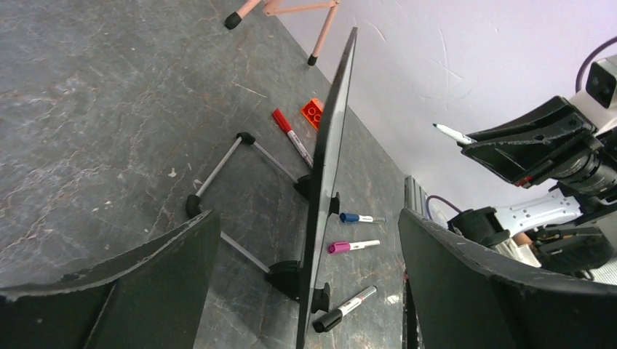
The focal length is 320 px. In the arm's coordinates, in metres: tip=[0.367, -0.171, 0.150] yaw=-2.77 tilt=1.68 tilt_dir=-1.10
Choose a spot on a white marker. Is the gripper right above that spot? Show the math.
White marker: pixel (457, 136)
Going straight down, the gripper lands at: (169, 313)
Offset right in the picture ≈ 0.189 m
Offset up in the picture ≈ 0.200 m
Picture right, in the arm's axes = (cos(yaw), sin(yaw)) = (cos(-2.77), sin(-2.77)) = (-0.932, -0.363)
Picture up, in the arm's axes = (-sin(yaw), cos(yaw)) = (0.363, -0.932)
Move = offset right · picture right + offset up · picture up = 0.189 · (-0.932, -0.363) + 0.200 · (0.363, -0.932) = (-0.104, -0.255) m
Target = tip + move = (0.367, -0.171) + (-0.104, -0.255) = (0.263, -0.426) m
Distance to move = √((-0.104)² + (-0.255)²) = 0.275 m
Lined up (within 0.02 m)? 0.275 ≥ 0.02, so no
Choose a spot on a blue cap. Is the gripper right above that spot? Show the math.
Blue cap: pixel (348, 217)
Going straight down, the gripper lands at: (169, 313)
Offset right in the picture ≈ 0.211 m
Offset up in the picture ≈ 0.210 m
Picture right, in the arm's axes = (cos(yaw), sin(yaw)) = (cos(-2.77), sin(-2.77)) = (-0.932, -0.363)
Picture up, in the arm's axes = (-sin(yaw), cos(yaw)) = (0.363, -0.932)
Move = offset right · picture right + offset up · picture up = 0.211 · (-0.932, -0.363) + 0.210 · (0.363, -0.932) = (-0.120, -0.272) m
Target = tip + move = (0.367, -0.171) + (-0.120, -0.272) = (0.247, -0.443) m
Distance to move = √((-0.120)² + (-0.272)²) = 0.297 m
Lined up (within 0.02 m)? 0.297 ≥ 0.02, so no
